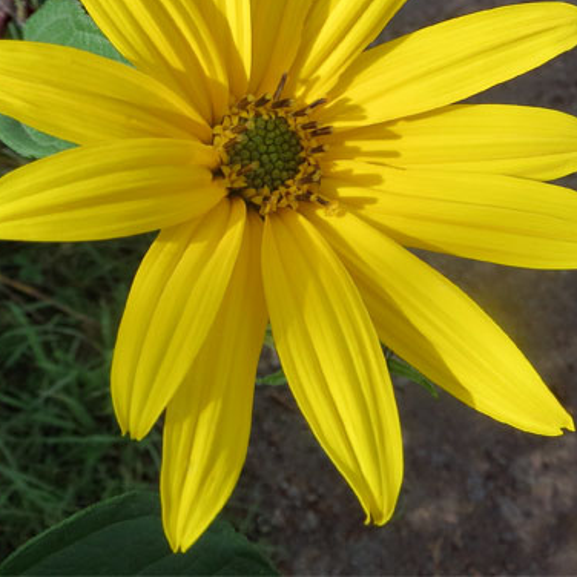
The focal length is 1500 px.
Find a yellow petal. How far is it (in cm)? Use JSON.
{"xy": [215, 404], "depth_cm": 16.9}
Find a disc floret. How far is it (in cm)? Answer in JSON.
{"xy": [270, 152], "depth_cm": 19.2}
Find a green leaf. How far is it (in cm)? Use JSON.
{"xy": [132, 545], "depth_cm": 19.4}
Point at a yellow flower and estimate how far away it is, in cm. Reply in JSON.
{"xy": [289, 155], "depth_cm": 19.2}
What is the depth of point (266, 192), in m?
0.19
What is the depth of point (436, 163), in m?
0.19
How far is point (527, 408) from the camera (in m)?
0.17
